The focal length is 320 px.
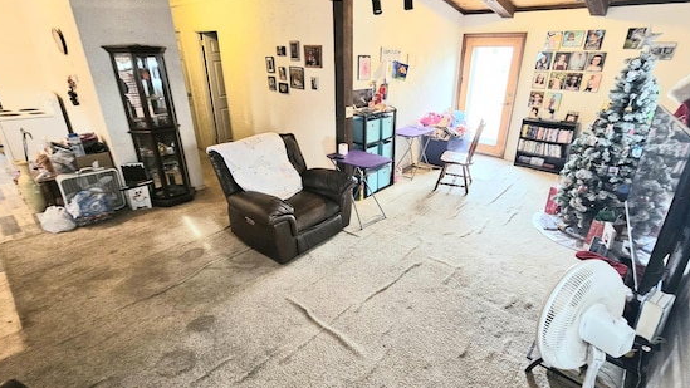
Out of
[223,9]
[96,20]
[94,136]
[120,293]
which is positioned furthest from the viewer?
[223,9]

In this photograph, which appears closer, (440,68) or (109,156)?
(109,156)

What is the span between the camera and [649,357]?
167 centimetres

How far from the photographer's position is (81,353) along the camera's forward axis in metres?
2.04

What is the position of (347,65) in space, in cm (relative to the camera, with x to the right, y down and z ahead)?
(4, -142, 355)

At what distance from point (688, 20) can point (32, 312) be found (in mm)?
6893

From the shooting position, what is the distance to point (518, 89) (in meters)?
5.06

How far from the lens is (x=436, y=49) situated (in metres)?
4.96

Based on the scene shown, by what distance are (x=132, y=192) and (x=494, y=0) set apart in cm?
512

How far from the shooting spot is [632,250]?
1.69m

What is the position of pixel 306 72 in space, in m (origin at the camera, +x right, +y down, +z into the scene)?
(-0.46, -1.49, 3.96)

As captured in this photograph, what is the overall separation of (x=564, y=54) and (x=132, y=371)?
5931mm

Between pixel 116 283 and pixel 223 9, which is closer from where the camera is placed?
pixel 116 283

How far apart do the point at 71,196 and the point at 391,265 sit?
334 centimetres

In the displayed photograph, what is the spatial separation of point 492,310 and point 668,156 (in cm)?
139

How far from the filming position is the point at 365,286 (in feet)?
8.26

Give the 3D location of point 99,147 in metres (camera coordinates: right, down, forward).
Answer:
(-2.72, -0.52, 3.80)

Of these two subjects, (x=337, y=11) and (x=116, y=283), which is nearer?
(x=116, y=283)

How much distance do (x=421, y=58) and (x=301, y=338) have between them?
4228mm

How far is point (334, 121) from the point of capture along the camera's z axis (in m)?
3.86

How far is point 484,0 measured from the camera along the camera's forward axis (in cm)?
422

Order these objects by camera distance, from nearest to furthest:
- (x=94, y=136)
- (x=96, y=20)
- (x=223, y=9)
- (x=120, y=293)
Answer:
(x=120, y=293)
(x=96, y=20)
(x=94, y=136)
(x=223, y=9)

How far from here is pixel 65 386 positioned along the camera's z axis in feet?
6.08
